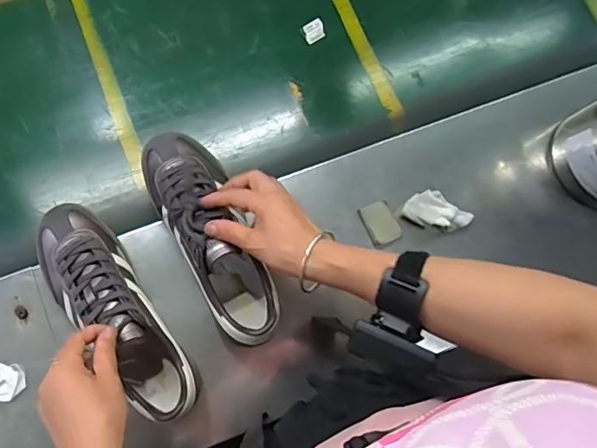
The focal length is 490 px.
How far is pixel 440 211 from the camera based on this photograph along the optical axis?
63.9 centimetres

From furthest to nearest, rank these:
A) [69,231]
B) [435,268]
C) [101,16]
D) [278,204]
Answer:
[101,16] → [69,231] → [278,204] → [435,268]

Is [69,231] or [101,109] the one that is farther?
[101,109]

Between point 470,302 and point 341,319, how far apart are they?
232 mm

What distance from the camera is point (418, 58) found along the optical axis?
746 mm

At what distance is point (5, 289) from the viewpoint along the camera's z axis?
53.5 centimetres

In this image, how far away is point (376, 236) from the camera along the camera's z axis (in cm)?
63.4

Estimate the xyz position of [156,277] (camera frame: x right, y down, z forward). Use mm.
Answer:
(-177, 66, 584)

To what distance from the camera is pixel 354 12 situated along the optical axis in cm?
73.6

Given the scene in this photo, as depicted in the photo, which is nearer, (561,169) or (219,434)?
(219,434)

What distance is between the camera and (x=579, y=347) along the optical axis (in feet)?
1.175

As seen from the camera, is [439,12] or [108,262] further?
[439,12]

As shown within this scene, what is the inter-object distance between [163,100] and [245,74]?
122 mm

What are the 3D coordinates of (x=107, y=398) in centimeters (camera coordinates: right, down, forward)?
(-15.3, 14.0, 37.0)

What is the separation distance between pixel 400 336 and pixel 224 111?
391 millimetres

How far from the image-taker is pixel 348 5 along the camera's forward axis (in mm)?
734

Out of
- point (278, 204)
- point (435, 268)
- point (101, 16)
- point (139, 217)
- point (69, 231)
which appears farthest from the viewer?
point (101, 16)

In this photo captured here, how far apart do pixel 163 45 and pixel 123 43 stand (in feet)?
0.184

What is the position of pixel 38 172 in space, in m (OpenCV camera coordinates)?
(-0.343, -0.068, 0.599)

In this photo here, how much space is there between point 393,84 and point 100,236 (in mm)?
456

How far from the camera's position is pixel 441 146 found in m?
0.669

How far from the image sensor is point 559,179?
0.709 m

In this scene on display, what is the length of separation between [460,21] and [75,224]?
0.616 m
